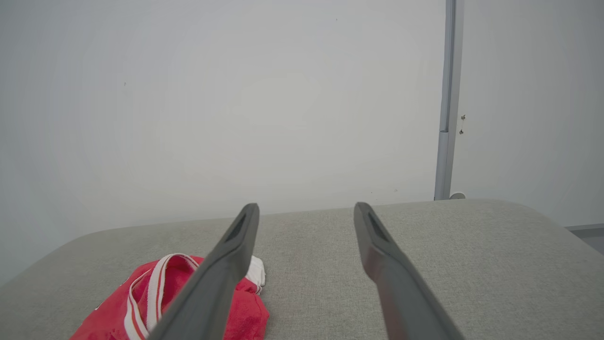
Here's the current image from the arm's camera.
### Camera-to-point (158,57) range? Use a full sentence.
Looking through the camera, point (158,57) is about 56.3 cm away.

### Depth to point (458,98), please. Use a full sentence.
The camera sees point (458,98) at a depth of 58.1 cm.

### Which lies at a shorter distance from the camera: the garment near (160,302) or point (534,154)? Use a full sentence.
Looking at the garment near (160,302) and point (534,154), what sits nearer the lens is the garment near (160,302).

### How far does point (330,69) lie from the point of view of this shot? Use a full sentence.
The camera sees point (330,69) at a depth of 54.5 cm.

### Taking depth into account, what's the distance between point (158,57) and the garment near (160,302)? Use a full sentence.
Going straight from point (158,57) to the garment near (160,302) covers 56.6 cm.

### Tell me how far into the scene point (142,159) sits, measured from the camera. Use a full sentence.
Point (142,159) appears at a camera distance of 66.4 cm.

